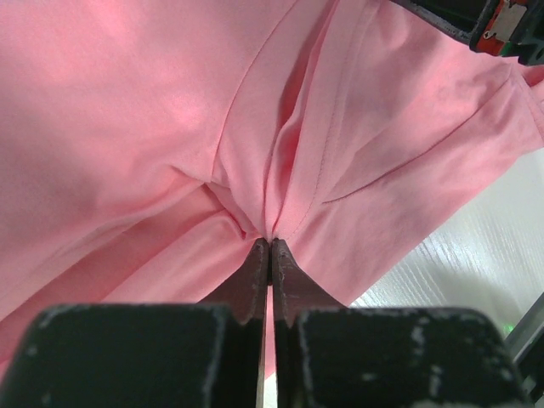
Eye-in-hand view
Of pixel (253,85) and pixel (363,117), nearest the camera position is pixel (253,85).
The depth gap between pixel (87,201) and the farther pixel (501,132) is 0.09 meters.
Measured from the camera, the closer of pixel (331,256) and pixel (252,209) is pixel (252,209).
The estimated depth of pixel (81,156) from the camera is 0.13 meters.
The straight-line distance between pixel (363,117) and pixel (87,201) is 0.14 meters.
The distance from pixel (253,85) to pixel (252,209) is 0.06 meters.
